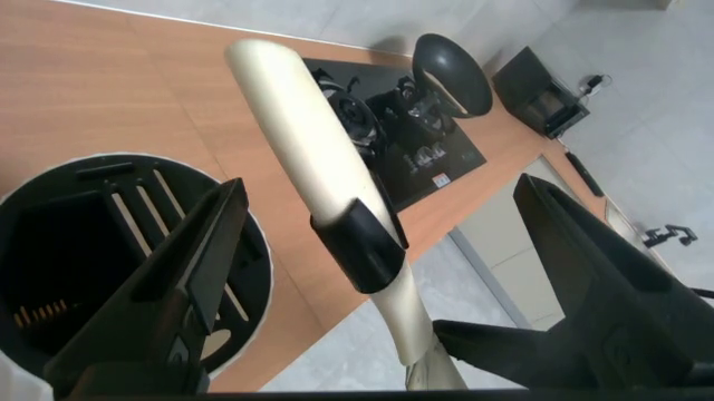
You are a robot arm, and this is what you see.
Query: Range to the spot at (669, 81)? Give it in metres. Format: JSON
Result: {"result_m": 1.5}
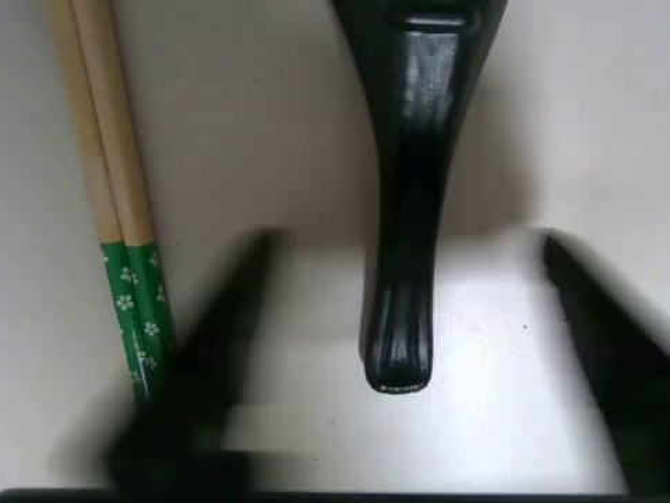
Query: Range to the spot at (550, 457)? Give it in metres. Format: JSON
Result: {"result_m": 0.2}
